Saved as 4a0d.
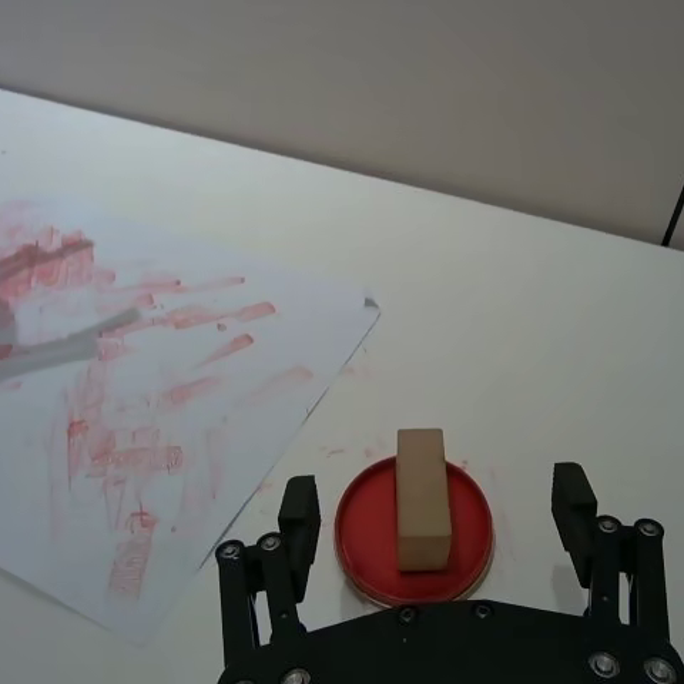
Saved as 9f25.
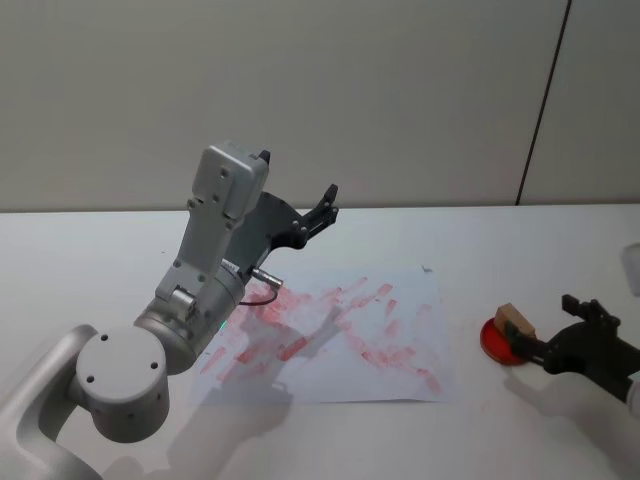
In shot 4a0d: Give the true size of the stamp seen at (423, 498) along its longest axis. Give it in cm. About 5.6 centimeters
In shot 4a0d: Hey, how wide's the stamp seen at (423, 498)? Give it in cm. About 2.0 centimeters
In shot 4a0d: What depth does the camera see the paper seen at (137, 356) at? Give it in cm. About 30.6 centimeters
